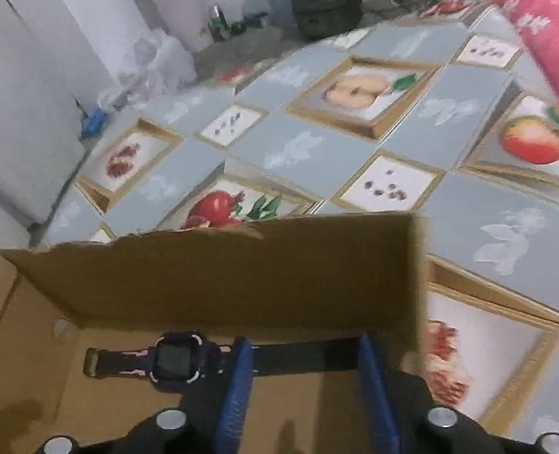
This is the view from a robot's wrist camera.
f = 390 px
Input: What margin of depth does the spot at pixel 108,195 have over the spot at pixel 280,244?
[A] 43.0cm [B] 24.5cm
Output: B
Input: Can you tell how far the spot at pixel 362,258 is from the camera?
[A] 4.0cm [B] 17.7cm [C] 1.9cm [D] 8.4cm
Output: B
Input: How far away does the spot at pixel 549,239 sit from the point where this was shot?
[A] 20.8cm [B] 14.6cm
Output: A
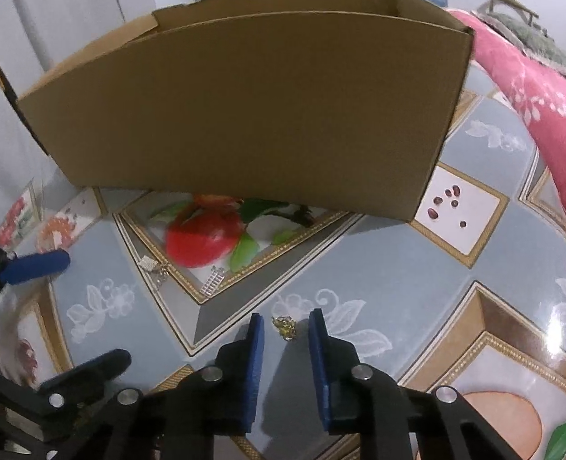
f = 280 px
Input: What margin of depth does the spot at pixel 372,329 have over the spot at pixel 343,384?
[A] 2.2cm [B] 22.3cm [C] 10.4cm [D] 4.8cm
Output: D
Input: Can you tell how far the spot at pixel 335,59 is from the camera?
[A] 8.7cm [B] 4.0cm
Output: A
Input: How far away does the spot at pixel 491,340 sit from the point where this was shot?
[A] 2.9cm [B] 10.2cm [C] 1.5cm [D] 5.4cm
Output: B
